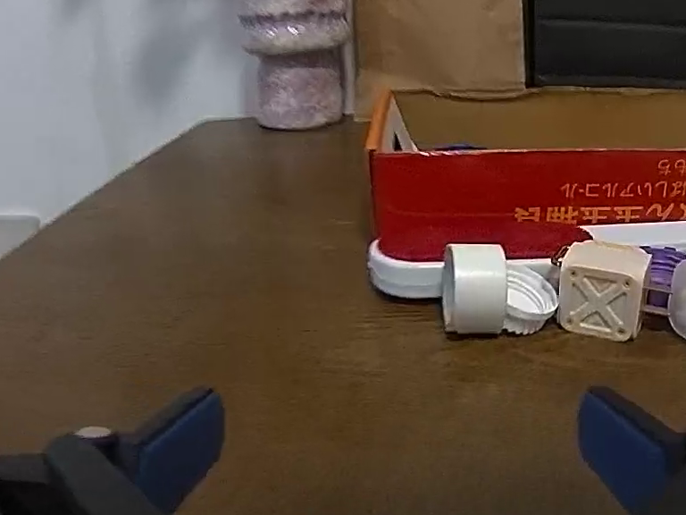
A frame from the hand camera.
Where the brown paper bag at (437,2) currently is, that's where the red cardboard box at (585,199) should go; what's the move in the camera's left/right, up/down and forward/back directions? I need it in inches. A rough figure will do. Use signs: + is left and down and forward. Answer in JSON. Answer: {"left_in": 3, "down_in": -10, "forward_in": 14}
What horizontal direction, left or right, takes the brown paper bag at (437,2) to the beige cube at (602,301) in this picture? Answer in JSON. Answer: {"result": "right"}
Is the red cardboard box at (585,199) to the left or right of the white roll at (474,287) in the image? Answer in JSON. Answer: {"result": "right"}
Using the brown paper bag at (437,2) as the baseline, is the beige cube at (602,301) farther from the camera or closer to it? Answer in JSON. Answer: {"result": "closer"}
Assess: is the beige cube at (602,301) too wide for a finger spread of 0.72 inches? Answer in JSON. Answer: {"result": true}
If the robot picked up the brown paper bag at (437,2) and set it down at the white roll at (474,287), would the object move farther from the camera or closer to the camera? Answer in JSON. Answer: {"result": "closer"}
